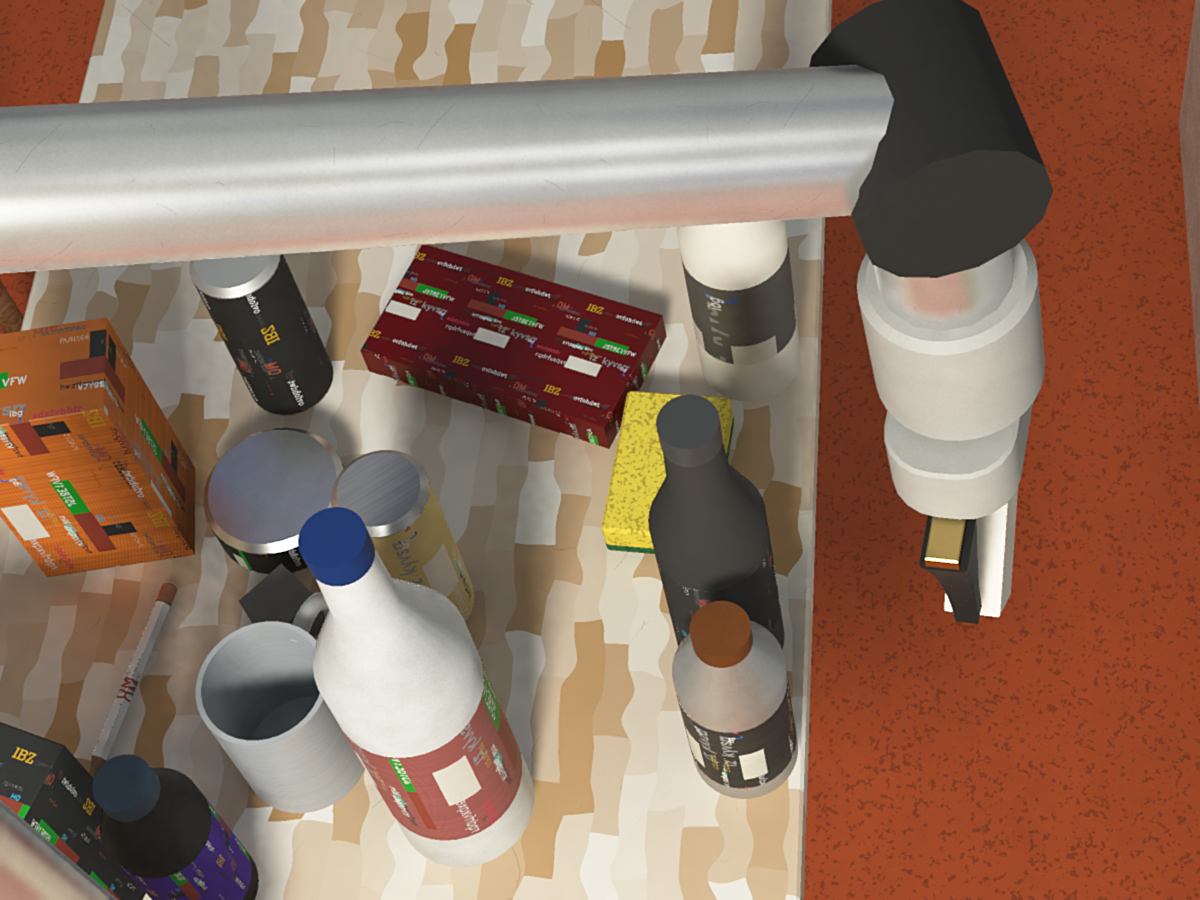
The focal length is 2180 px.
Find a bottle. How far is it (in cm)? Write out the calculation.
Location: (414, 700)
Endpoints: (339, 724), (474, 645)
Apparent size = √((474 - 339)² + (724 - 645)²) = 156 px
True size ≈ 7.4 cm
Depth = focal length × true size / apparent size = 2180 × 7.4 / 156 = 103.4 cm
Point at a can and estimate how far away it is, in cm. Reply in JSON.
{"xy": [405, 523], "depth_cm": 113.3}
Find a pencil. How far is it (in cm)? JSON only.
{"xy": [132, 676], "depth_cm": 124.9}
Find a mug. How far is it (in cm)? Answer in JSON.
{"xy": [267, 704], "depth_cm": 122.3}
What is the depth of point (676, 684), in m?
1.09
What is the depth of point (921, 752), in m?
2.17
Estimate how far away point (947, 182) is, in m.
0.60
